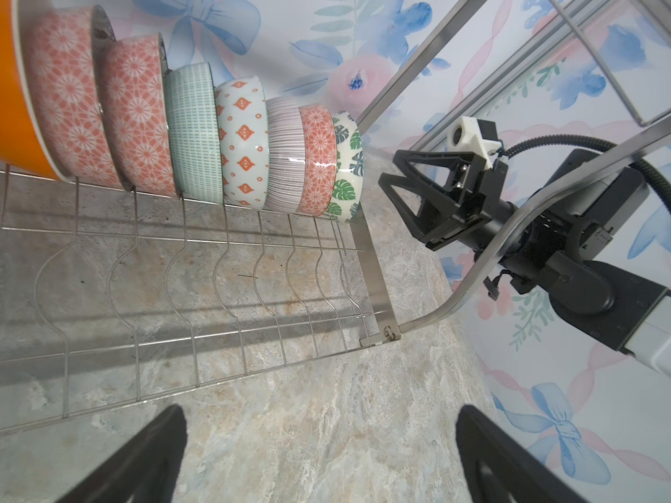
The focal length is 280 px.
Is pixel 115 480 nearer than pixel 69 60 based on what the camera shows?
Yes

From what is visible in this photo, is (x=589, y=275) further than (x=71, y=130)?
Yes

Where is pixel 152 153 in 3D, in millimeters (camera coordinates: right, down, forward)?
(-131, -65, 198)

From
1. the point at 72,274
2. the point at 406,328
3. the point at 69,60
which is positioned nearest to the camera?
the point at 69,60

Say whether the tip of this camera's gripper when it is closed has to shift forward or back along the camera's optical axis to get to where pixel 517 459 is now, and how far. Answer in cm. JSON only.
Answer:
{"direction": "back", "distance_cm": 2.5}

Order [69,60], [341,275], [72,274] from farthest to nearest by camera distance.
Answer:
[341,275], [72,274], [69,60]

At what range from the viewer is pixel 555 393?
1.638ft

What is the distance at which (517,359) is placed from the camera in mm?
544

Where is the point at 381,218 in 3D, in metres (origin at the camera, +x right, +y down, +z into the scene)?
(0.083, -0.057, 0.530)

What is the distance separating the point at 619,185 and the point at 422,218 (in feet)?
0.53

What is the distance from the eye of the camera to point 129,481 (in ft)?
0.21

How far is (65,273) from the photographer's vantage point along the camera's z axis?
0.22 m

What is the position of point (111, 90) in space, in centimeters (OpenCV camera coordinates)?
(-14.6, -9.8, 18.0)

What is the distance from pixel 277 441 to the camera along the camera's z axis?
268 millimetres

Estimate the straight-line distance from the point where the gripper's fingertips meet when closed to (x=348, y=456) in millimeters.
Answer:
266

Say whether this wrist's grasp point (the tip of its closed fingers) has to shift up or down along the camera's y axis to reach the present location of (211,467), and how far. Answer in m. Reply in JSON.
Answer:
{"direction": "down", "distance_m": 0.117}

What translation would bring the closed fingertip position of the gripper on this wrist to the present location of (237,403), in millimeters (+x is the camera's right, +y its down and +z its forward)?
(-88, 81, 167)

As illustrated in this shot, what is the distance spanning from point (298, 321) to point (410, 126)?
0.49 metres

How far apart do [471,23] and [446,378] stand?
0.54m

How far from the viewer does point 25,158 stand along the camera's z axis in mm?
173

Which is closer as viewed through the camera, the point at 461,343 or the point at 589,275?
the point at 589,275

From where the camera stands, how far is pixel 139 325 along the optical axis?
23.7 centimetres

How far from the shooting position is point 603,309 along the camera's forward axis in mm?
226

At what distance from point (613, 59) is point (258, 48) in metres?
0.55

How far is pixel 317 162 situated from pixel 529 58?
0.50 meters

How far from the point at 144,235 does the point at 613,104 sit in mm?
681

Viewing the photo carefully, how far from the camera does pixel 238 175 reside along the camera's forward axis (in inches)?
9.55
